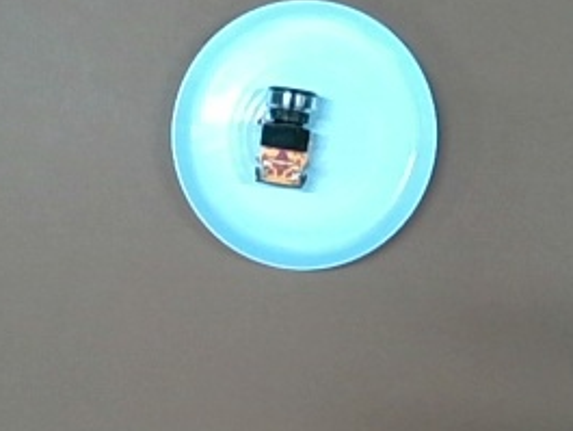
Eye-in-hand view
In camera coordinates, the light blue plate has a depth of 0.600 metres.
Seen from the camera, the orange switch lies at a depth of 0.574 metres.
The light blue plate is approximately 0.187 metres in width.
